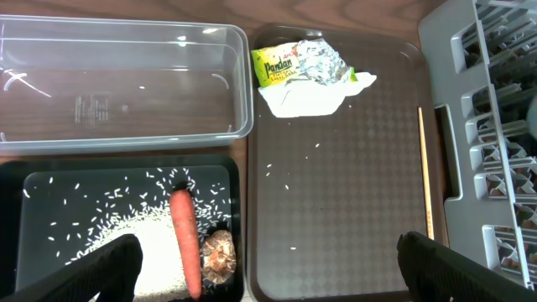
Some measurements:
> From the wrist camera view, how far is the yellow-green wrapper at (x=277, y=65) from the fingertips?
That's about 34.5 centimetres.
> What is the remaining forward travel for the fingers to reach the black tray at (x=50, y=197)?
I'd say 19.8 centimetres.
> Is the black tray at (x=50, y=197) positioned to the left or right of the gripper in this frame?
Easy: left.
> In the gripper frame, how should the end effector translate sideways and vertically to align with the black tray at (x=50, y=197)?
Shift 26.7 centimetres left and 12.3 centimetres down.
